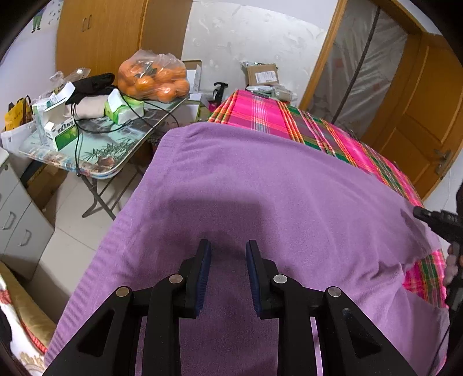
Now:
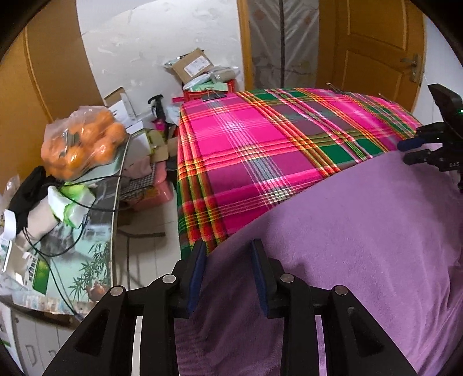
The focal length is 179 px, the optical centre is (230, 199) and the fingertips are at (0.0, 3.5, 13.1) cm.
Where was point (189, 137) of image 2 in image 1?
[231, 103]
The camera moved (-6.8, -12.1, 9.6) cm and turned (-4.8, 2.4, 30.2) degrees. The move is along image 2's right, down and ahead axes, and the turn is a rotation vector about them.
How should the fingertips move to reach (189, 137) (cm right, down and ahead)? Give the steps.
Match in image 1: (231, 103)
Lens distortion: too large to triangulate
Estimated depth ≈ 23.8 cm
Right of the camera ≈ -5.8 cm
Down from the camera ≈ -8.8 cm
Offset = (right, down, depth) - fingertips = (-5.8, -8.8, 23.8) - (0.0, 3.5, 13.1) = (-5.8, -12.3, 10.7) cm
Would the fingertips close on that exact spot? no
